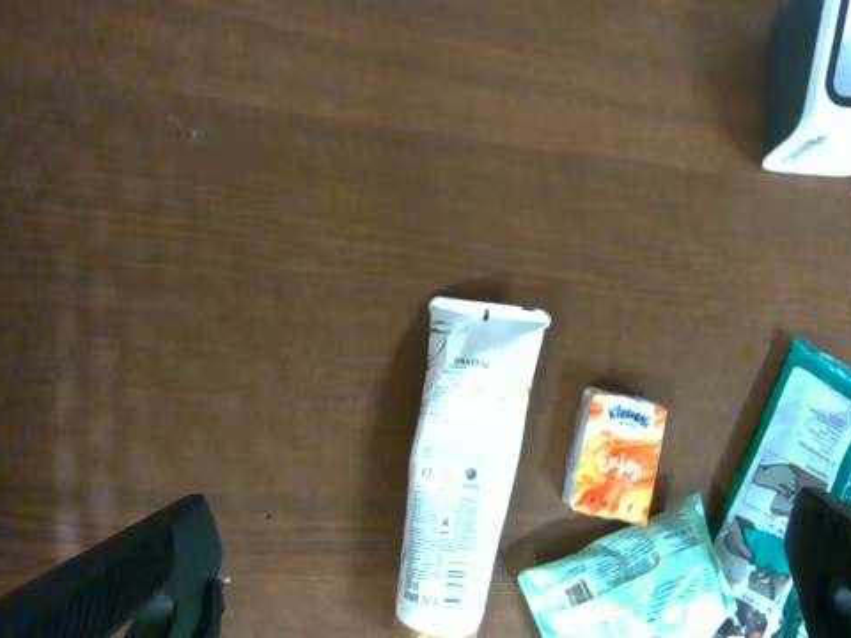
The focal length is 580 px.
(1) For someone standing opposite the camera and facing it, is the soft light green packet @ (637, 585) to their right or left of the white tube?
Solution: Left.
(2) If the small orange carton @ (621, 422) must end up exactly halfway across the photo, which way does it travel, left or right?
Solution: Left.
(3) Suppose the wrist-camera picture is spun 180 degrees. Of the soft light green packet @ (637, 585) or the white tube, which ends up closer to the image's top?
Solution: The soft light green packet.
(4) If a box is put right beside the white tube on its right-hand side in the picture, is it horizontally closer to the soft light green packet @ (637, 585) than the white tube is?
Solution: Yes.
(5) In standard image coordinates, where y grows downward, which of the white tube or the soft light green packet @ (637, 585) has the smaller y value?
Solution: The white tube.
